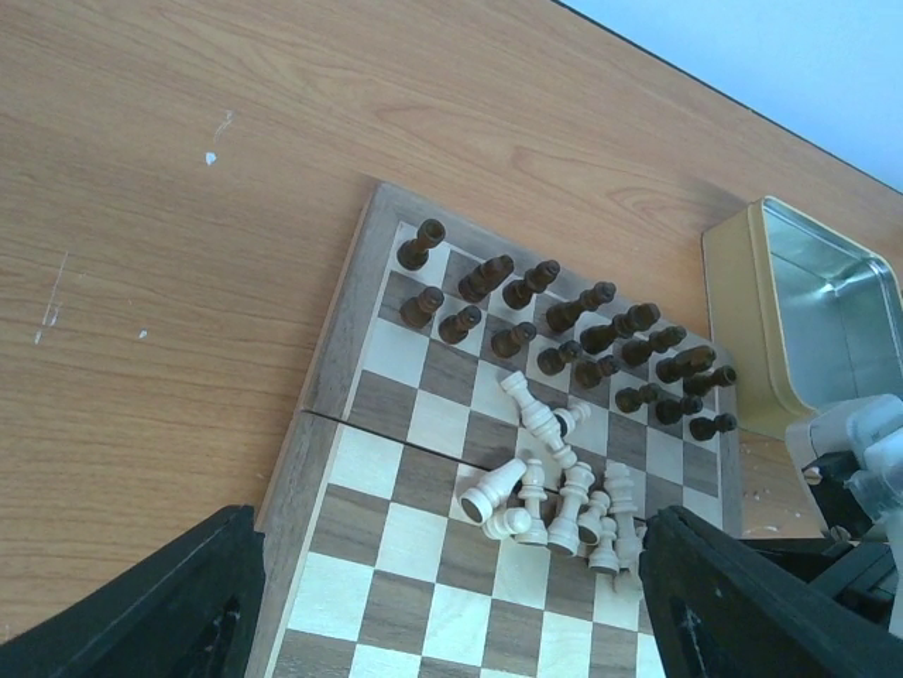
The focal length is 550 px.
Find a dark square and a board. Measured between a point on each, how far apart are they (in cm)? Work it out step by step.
Dark square: at (353, 516), depth ≈ 24.6 cm
Board: at (387, 585), depth ≈ 24.3 cm
Difference in the image plane ≈ 3.3 cm
Depth difference = 24.6 − 24.3 = 0.3 cm
Straight-line distance = √(difference in the image plane² + depth difference²) = √(3.3² + 0.3²) = 3.3 cm
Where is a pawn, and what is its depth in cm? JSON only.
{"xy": [456, 325], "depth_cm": 28.9}
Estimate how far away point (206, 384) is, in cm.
26.1
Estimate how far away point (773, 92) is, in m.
0.614
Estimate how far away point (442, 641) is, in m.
0.246
